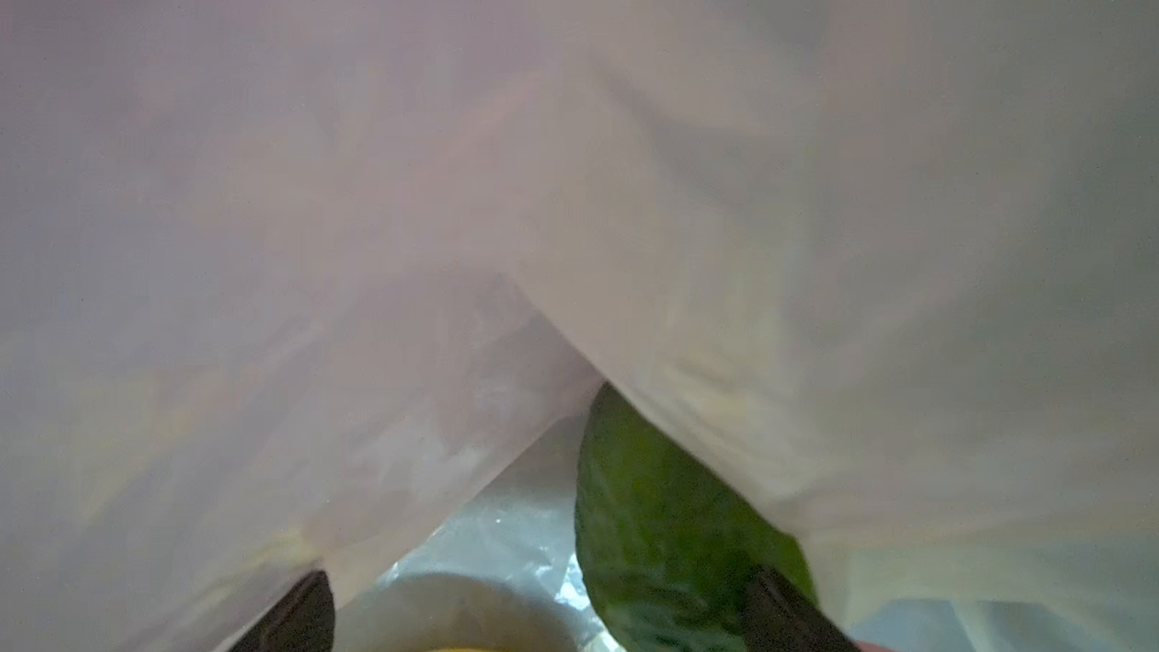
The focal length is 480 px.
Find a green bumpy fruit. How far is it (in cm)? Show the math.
Location: (676, 543)
Endpoints: (607, 626), (725, 484)
Span in the image = sqrt((725 - 607)**2 + (626 - 484)**2) = 185 px
Physical span ~ 3.9 cm
Distance from the camera = focal length * physical span / span in the image = 480 * 3.9 / 185 = 10.1 cm
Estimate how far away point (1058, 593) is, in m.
0.12
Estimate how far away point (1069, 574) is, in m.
0.12
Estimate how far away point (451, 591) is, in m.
0.16
